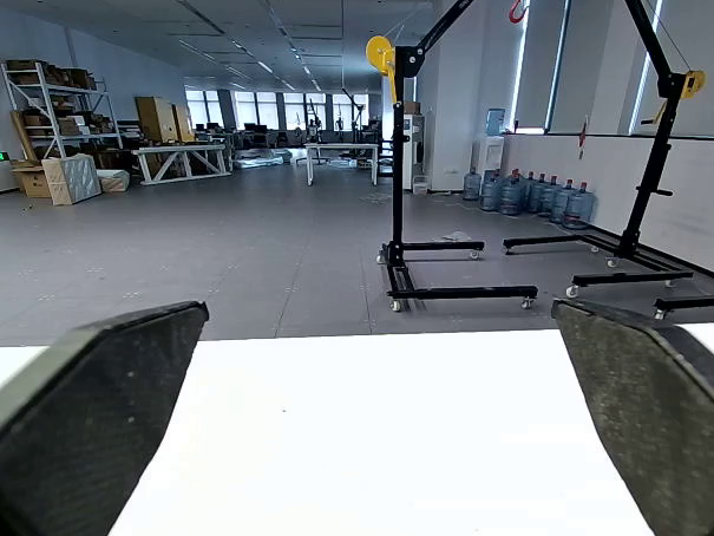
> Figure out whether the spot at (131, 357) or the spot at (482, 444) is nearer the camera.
spot at (131, 357)
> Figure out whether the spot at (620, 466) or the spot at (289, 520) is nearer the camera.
spot at (620, 466)
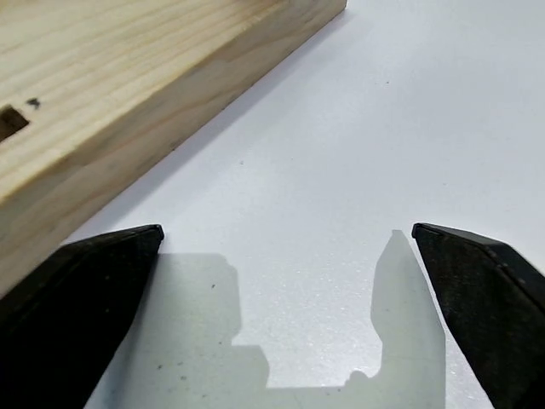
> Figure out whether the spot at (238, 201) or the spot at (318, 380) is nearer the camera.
spot at (318, 380)
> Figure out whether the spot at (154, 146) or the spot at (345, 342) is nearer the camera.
spot at (345, 342)
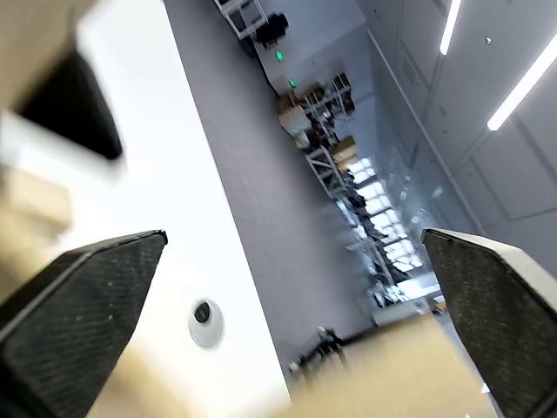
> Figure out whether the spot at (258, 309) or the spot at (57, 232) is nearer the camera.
spot at (57, 232)
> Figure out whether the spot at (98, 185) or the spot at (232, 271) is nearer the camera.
spot at (98, 185)
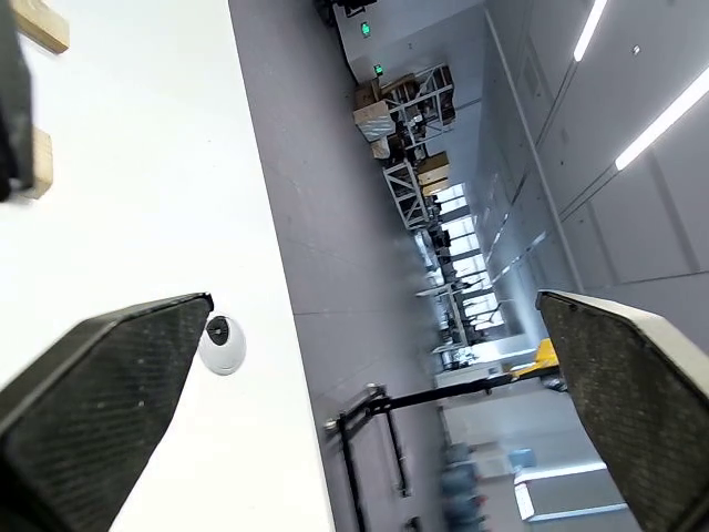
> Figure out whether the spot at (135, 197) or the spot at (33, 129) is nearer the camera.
spot at (33, 129)
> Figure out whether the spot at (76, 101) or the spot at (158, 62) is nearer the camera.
spot at (76, 101)
